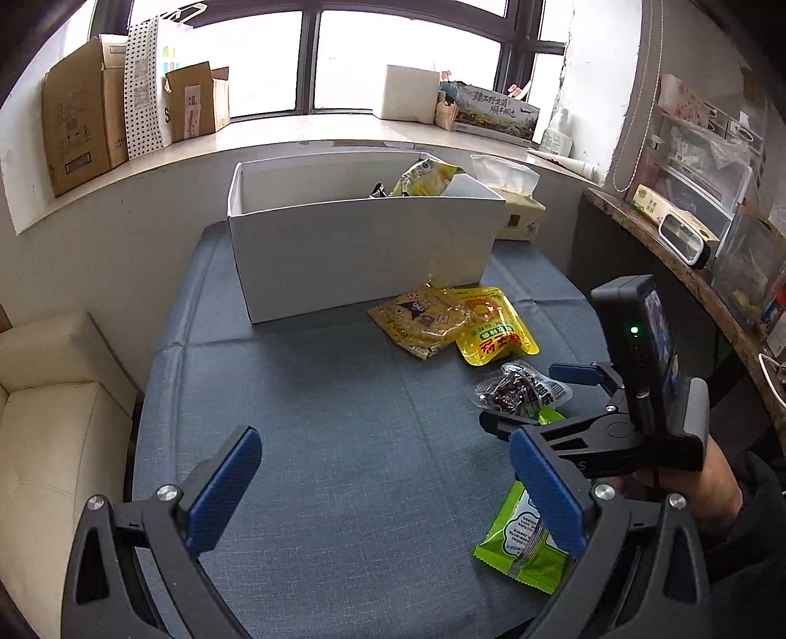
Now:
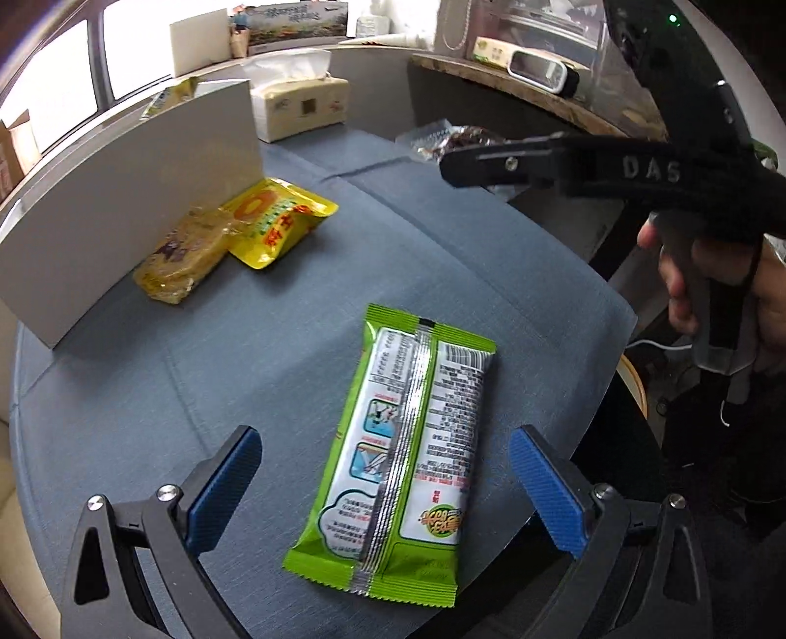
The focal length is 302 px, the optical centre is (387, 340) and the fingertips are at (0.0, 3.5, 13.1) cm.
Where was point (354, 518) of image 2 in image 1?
[525, 529]
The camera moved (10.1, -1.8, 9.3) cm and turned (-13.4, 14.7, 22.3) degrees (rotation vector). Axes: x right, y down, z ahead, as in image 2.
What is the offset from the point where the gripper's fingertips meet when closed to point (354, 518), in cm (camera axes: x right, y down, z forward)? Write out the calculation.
Same point in image 1: (525, 529)
Lens distortion: too large to triangulate
Estimated depth ≈ 11.4 cm
Right of the camera ≈ -1.4 cm
Down from the camera ≈ 7.7 cm
Offset = (right, down, depth) - fingertips = (-1.4, 7.7, 11.4) - (0.0, 3.5, 13.1) = (-1.4, 4.2, -1.7) cm
Would closing now pinch that exact spot? no
